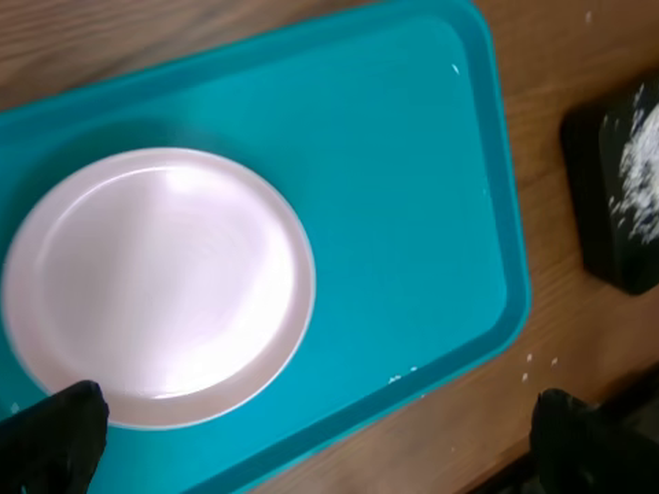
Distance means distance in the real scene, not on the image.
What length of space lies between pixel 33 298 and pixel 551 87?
411 millimetres

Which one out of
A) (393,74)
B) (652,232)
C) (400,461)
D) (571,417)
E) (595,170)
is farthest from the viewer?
(652,232)

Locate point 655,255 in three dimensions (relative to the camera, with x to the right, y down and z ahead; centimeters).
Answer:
(32.4, 0.9, 44.5)

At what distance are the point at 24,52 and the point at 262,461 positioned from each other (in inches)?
12.61

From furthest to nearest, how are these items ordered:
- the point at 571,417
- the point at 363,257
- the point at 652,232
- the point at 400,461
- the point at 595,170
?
the point at 652,232
the point at 400,461
the point at 595,170
the point at 363,257
the point at 571,417

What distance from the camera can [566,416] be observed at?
0.276 ft

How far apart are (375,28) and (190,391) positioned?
0.28 m

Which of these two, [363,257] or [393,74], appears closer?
[393,74]

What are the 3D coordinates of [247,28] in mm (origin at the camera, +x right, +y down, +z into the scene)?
(-52, -138, 280)

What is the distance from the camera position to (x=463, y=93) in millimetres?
342

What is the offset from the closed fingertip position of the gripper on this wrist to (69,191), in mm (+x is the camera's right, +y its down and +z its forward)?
(-146, -66, 156)

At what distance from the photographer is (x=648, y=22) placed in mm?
395

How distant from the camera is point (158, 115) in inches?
10.63

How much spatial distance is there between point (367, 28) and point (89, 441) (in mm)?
292

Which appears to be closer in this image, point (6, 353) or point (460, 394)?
point (6, 353)

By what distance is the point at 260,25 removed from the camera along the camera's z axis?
0.925 ft

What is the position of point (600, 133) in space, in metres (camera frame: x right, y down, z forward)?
(0.216, -0.090, 0.358)

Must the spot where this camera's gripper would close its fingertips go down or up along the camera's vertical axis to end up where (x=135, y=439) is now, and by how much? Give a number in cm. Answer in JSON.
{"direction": "down", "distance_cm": 10.4}

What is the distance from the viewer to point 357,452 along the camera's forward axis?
0.39m

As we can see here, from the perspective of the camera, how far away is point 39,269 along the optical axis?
0.831 ft

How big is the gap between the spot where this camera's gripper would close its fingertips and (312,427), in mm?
291

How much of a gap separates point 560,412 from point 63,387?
283mm

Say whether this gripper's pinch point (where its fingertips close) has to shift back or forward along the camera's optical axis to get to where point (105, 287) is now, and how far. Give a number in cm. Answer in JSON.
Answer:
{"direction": "forward", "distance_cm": 17.7}

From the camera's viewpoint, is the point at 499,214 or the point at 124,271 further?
the point at 499,214

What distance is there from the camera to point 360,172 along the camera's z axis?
0.33m

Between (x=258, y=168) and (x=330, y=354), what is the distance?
0.16 meters

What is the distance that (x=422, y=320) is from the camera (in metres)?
0.38
